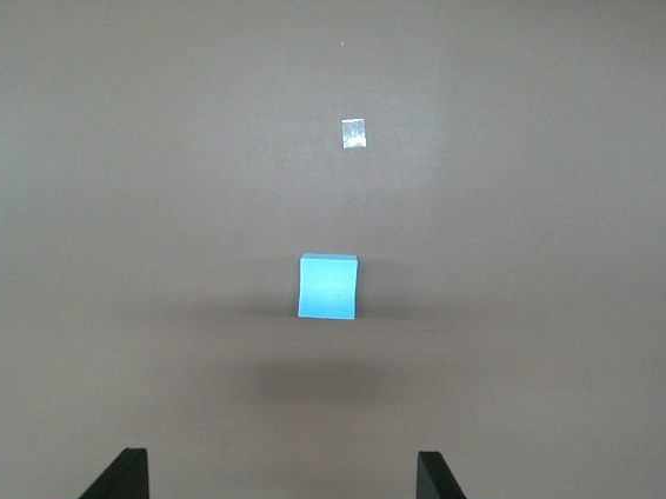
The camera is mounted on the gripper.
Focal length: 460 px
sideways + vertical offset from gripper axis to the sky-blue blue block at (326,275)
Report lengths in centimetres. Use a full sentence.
The alignment correction needed for the sky-blue blue block at (326,275) in the gripper's own frame is 2.3 centimetres right and 4.8 centimetres up.
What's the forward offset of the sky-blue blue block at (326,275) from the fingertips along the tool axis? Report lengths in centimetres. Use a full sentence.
Along the gripper's pointing direction, the sky-blue blue block at (326,275) lies ahead of the fingertips by 30.4 centimetres.
